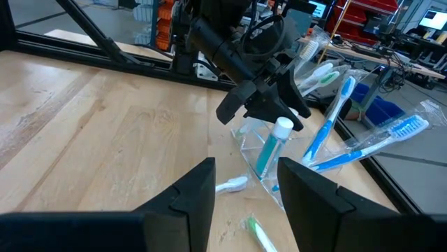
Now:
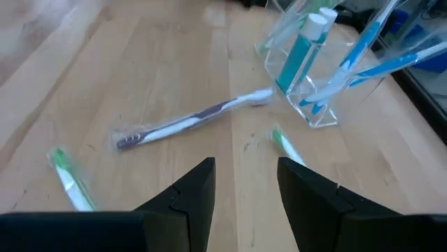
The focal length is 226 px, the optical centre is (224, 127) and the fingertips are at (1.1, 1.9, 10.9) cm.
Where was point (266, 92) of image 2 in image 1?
[241, 179]
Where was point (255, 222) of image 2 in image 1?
out of view
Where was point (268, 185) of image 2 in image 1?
out of view
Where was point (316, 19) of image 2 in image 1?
[282, 124]
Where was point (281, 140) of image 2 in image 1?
[255, 229]
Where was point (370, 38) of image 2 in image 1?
[326, 133]
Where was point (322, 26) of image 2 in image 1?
[286, 129]
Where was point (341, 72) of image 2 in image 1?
[305, 161]
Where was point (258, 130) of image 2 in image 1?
[234, 217]
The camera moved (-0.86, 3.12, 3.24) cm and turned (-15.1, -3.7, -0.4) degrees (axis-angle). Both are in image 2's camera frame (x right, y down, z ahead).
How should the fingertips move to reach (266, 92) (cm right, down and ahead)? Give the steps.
Same point in image 1: (241, 179)
Lens distortion: small
Without the rotation = (241, 179) rotated by (15.1, 3.7, 0.4) degrees = (255, 119)
Parallax in y = 119 - 92 = 27 px
Pixels from centre = 119 - 127 = -8 px
Depth = (focal length · move down - pixels from centre · move ahead) / parallax = (226 · 3.12 - (-8) · 3.24) / 27 = (705.12 - (-25.92)) / 27 = 731.04 / 27 = 27.1 cm
Right of the camera = (x - centre x) · depth / focal length = (266 - 224) · 27.1 / 226 = 5.0 cm
Down from the camera = (y - centre y) · depth / focal length = (92 - 127) · 27.1 / 226 = -4.2 cm
Offset = (right, down, depth) - fingertips = (5.0, -4.2, 27.1) - (1.1, 1.9, 10.9) = (3.9, -6.1, 16.2) cm
Between the fingers? no
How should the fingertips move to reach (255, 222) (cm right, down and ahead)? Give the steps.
Same point in image 1: out of view, so can't triangulate
Depth ≈ 18.8 cm
Right of the camera = (x - centre x) · depth / focal length = (255 - 224) · 18.8 / 226 = 2.6 cm
Down from the camera = (y - centre y) · depth / focal length = (222 - 127) · 18.8 / 226 = 7.9 cm
Offset = (right, down, depth) - fingertips = (2.6, 7.9, 18.8) - (1.1, 1.9, 10.9) = (1.5, 6.0, 7.9) cm
Between the fingers? no
